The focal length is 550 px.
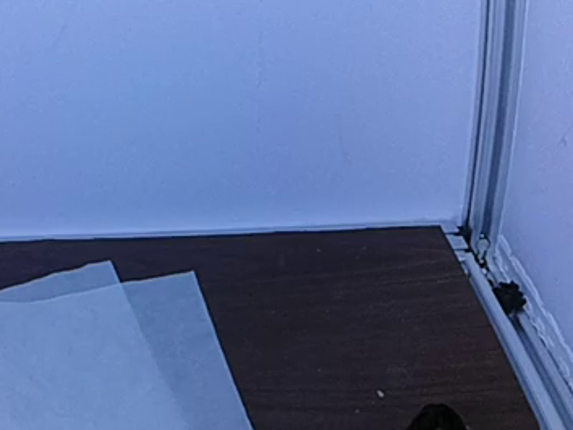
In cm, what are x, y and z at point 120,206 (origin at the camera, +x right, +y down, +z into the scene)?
(-15.8, -0.9, 50.8)

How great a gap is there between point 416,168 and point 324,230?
10.4 cm

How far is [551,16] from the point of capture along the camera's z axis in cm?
37.3

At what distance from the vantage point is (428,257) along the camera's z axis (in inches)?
17.58

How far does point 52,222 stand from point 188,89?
7.61 inches

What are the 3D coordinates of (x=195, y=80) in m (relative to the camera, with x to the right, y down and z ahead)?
(-0.078, -0.116, 0.459)

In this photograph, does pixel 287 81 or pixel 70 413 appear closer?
pixel 70 413

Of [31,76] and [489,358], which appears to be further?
[31,76]

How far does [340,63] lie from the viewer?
1.501ft

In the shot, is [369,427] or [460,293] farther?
[460,293]

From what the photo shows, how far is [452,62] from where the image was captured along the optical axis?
459 millimetres

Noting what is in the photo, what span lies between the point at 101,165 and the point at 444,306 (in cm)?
32.5

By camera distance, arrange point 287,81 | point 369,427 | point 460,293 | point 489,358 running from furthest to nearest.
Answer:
point 287,81 > point 460,293 > point 489,358 > point 369,427

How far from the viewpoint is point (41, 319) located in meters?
0.381

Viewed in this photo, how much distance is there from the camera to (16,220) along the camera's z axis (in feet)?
1.674

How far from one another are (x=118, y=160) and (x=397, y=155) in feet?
0.840

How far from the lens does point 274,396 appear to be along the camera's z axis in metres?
0.317

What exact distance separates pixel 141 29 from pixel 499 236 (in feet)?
1.234

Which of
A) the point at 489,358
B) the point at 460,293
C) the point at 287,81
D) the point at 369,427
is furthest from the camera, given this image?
the point at 287,81

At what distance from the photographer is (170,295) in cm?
41.0

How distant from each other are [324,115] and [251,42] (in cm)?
9.0

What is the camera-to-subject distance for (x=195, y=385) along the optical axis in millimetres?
324

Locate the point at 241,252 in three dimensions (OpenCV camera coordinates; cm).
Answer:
(-3.8, 3.2, 46.5)
